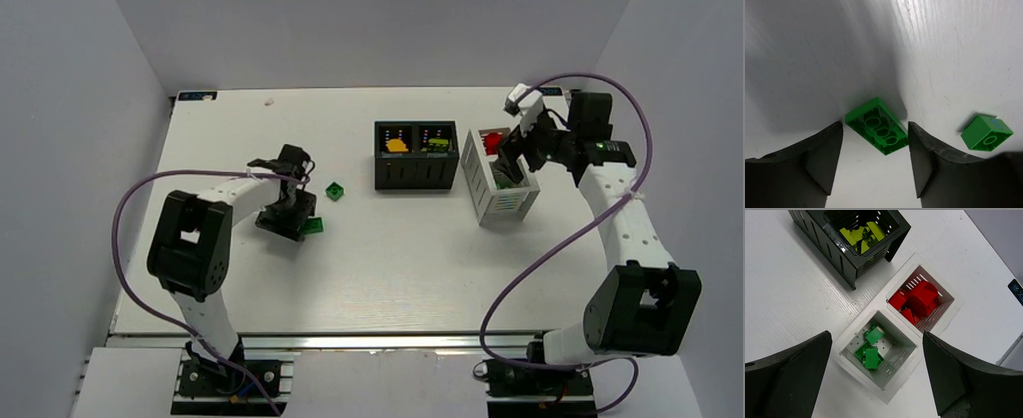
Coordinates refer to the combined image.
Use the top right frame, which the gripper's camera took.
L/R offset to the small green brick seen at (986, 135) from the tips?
Right by 10 cm.
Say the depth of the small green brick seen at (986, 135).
16 cm.
